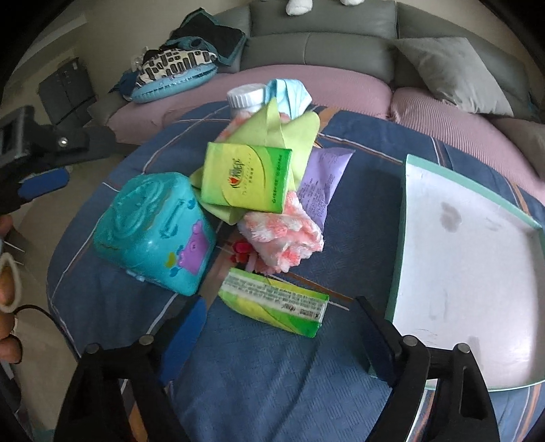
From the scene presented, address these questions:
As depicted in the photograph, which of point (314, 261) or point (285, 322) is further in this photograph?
point (314, 261)

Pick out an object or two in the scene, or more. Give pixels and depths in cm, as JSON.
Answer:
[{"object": "pink-white fluffy cloth", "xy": [282, 238], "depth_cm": 13.0}, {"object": "purple packet", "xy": [323, 176], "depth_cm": 18.3}, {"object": "blue plaid blanket", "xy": [272, 374], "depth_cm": 12.7}, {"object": "green tissue pack", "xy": [245, 176], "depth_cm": 13.9}, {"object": "light green cloth", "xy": [296, 136], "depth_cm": 14.8}]

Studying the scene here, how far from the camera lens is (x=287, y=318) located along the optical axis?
0.110 meters

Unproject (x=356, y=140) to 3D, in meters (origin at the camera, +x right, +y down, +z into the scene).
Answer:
(0.117, -0.144, 0.265)

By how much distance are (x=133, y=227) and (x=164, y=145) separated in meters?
0.288

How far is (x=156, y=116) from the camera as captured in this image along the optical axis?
25.45 inches

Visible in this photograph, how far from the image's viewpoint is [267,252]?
137 millimetres

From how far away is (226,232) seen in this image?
204 mm

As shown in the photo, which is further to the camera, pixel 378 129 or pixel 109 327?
pixel 378 129

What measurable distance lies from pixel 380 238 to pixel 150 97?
3.337ft

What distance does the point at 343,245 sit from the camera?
0.587 ft

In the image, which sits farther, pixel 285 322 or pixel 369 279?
pixel 369 279

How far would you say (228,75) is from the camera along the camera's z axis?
2.246ft

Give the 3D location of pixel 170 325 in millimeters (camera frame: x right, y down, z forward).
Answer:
(-47, 38, 79)

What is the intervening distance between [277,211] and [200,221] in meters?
0.065

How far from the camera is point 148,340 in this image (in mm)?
68

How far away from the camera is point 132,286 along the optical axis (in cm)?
17.8
